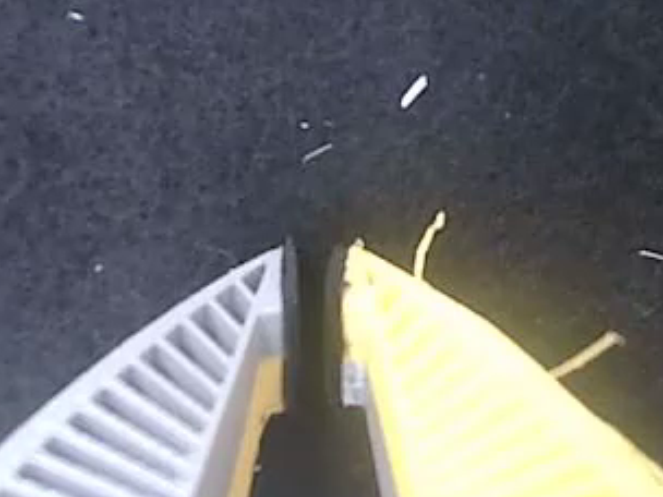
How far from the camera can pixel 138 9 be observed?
132 millimetres

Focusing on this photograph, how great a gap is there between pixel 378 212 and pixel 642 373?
46 millimetres

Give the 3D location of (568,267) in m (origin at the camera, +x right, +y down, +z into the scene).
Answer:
(0.034, 0.003, 0.143)

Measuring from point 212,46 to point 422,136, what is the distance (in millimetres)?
31

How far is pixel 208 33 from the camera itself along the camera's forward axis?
0.436ft

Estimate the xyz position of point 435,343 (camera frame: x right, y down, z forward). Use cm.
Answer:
(1.1, 1.0, 10.9)

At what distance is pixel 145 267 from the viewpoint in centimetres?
13.8

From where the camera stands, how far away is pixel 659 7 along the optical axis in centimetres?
13.7

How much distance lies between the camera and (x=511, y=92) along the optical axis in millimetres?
138

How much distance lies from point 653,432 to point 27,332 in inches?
3.56

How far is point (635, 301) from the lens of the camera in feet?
0.475

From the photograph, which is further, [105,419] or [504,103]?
[504,103]

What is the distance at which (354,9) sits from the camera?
13.4 centimetres

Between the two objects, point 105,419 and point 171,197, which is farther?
point 171,197

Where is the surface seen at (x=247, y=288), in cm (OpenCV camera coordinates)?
(-1.0, 0.5, 12.0)

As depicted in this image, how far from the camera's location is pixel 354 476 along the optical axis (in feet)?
0.481

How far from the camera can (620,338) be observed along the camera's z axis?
146 millimetres

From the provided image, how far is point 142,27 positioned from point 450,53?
42 millimetres

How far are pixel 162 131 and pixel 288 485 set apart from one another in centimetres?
5.3

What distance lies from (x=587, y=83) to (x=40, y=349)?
8.4 cm

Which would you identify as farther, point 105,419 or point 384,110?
point 384,110
